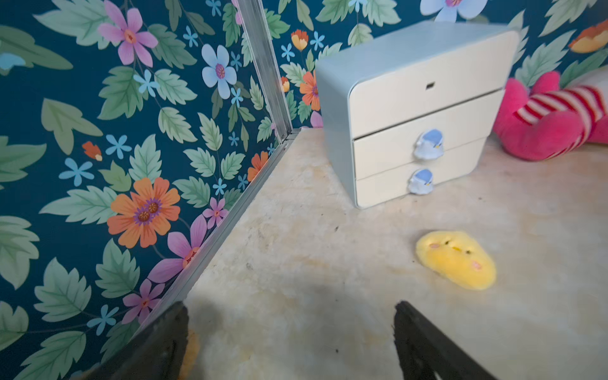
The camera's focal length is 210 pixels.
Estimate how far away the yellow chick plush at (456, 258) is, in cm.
20.6
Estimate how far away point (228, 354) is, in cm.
21.7
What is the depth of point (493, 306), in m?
0.192
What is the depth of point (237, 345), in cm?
22.2
